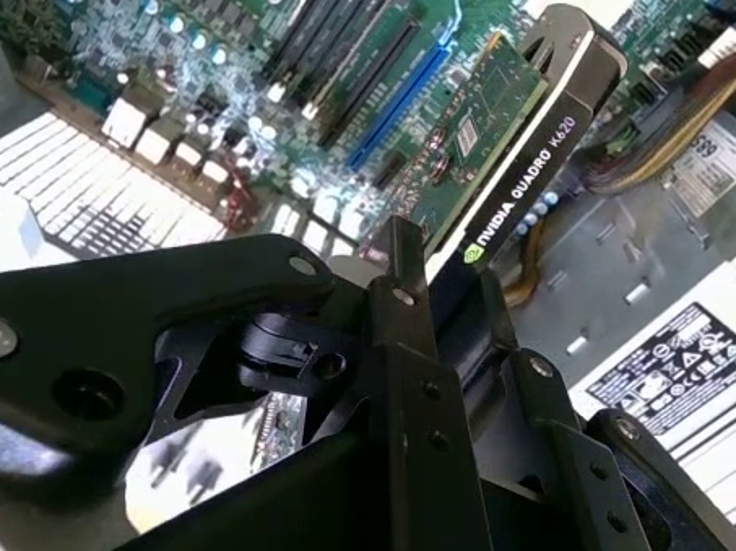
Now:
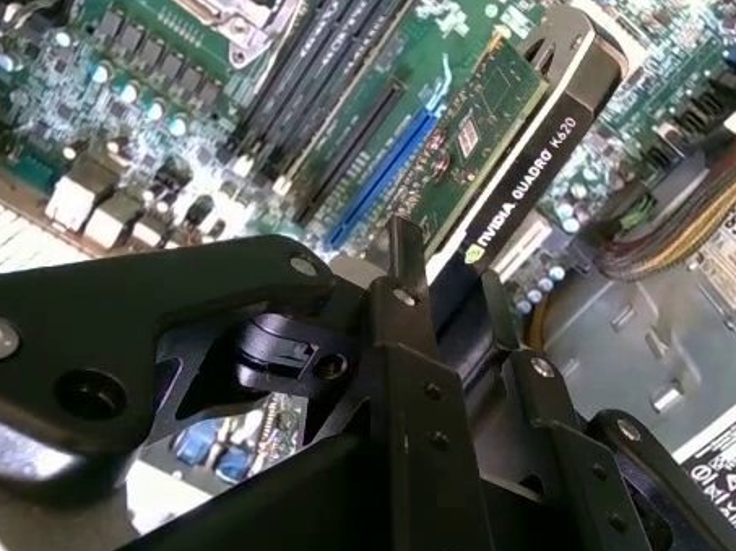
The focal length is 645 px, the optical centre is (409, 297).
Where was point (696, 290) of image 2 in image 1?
[668, 204]
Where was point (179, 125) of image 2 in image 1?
[220, 55]
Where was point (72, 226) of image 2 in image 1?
[124, 143]
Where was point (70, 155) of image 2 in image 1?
[124, 80]
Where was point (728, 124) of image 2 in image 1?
[701, 59]
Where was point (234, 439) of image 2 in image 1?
hidden
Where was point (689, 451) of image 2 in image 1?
[651, 330]
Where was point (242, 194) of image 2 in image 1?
[274, 119]
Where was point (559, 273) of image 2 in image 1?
[553, 199]
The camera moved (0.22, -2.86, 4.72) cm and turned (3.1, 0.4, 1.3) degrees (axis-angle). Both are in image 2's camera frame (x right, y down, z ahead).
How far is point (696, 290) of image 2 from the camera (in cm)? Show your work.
Same point in image 1: (668, 204)
Lens distortion: small
Without the rotation = (668, 204) rotated by (-3.1, -0.4, -1.3) degrees = (659, 234)
Disparity in y = 234 - 290 = -56 px
Pixels from centre = 234 - 297 = -63 px
Depth = (focal length * move down - pixels from centre * move ahead) / disparity = (645 * (-2.86) - (-63) * 4.72) / (-56) = (-1844.7 - (-297.36)) / (-56) = -1547.34 / (-56) = 27.6 cm
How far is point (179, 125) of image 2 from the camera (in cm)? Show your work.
Same point in image 1: (220, 55)
Lens distortion: small
Without the rotation = (220, 55) rotated by (-3.1, -0.4, -1.3) degrees = (214, 98)
Disparity in x = 214 - 179 = 35 px
Pixels from centre = 214 - 409 = -195 px
Depth = (focal length * move right - pixels from centre * move ahead) / disparity = (645 * 0.22 - (-195) * 4.72) / 35 = (141.9 - (-920.4)) / 35 = 1062.3 / 35 = 30.4 cm
